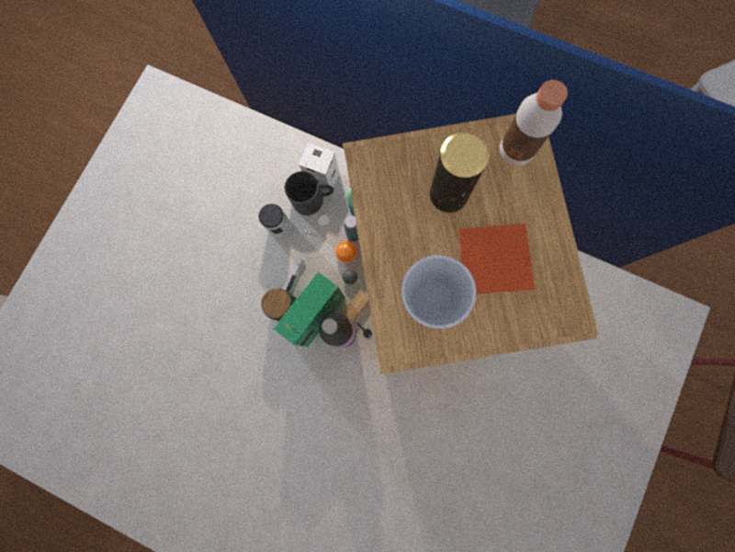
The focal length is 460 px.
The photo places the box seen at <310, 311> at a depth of 104 centimeters.
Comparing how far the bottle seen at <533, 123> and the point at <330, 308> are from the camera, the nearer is the bottle seen at <533, 123>.
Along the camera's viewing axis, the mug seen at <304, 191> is 130 centimeters out.
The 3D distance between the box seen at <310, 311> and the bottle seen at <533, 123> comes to 66 centimeters.
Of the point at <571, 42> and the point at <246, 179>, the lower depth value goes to the point at <246, 179>.
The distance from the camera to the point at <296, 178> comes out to 124 centimeters.
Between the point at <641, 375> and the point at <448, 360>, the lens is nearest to the point at <448, 360>.
